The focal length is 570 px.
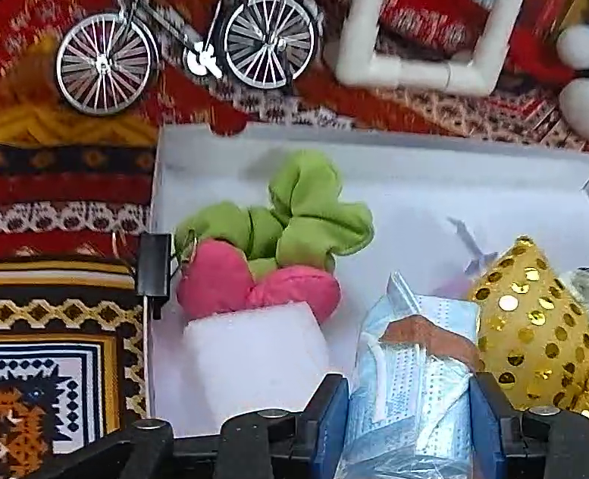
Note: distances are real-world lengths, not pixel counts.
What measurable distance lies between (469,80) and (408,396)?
1.100ft

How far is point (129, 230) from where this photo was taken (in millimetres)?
288

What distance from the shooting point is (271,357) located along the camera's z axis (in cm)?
20.5

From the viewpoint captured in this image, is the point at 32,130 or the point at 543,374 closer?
the point at 543,374

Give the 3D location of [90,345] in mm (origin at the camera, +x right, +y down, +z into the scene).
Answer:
(-95, 46, 244)

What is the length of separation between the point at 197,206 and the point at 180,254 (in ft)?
0.190

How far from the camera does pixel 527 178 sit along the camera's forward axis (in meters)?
0.355

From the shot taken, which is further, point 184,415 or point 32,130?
point 32,130

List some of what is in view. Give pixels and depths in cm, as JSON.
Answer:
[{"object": "white foam block", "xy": [255, 354], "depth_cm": 20.5}, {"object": "small metal bicycle", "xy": [189, 38], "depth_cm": 35.9}]

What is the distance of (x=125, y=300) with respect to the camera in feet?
0.861

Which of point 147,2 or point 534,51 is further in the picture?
point 534,51

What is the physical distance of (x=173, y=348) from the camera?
245mm

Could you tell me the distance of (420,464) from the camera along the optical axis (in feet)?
0.404

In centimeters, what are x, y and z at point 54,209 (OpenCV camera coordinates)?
(-13.2, -1.6, 28.8)

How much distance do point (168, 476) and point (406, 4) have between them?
0.382 m

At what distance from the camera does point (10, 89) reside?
33.1 cm

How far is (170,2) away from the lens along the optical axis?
1.137 feet

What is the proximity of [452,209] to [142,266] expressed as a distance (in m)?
0.192
